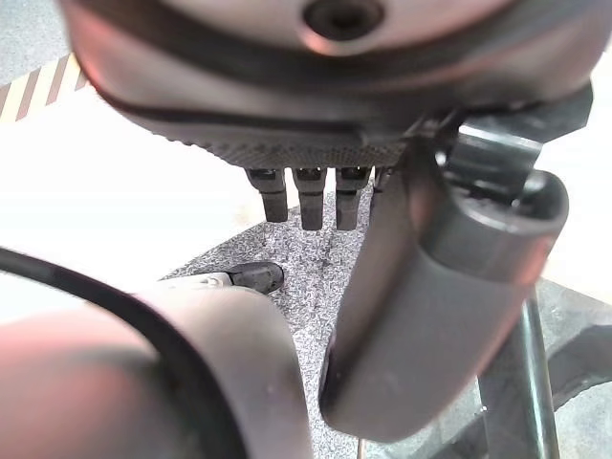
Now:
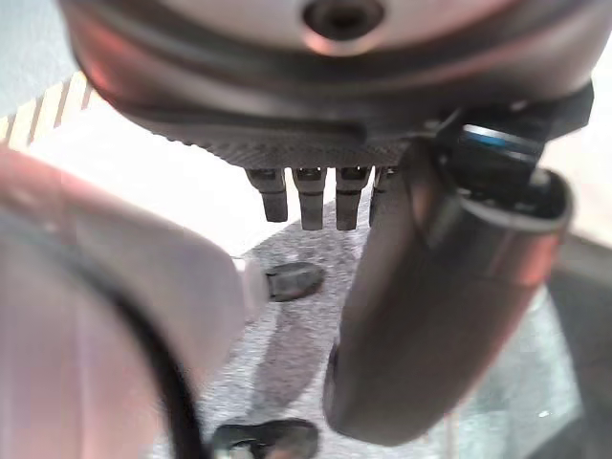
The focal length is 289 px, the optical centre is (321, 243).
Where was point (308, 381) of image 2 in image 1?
hidden
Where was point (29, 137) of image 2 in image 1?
out of view
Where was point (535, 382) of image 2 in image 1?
hidden
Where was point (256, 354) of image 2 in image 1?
hidden
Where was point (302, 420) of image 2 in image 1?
hidden
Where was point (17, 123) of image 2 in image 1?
out of view
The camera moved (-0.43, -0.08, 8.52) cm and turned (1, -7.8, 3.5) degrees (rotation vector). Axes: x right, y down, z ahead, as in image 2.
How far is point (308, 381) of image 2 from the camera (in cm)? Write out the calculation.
In image 1: hidden, so can't triangulate
Depth ≈ 54.6 cm
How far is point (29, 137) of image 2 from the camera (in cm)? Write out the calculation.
In image 1: out of view, so can't triangulate
Depth ≈ 58.8 cm
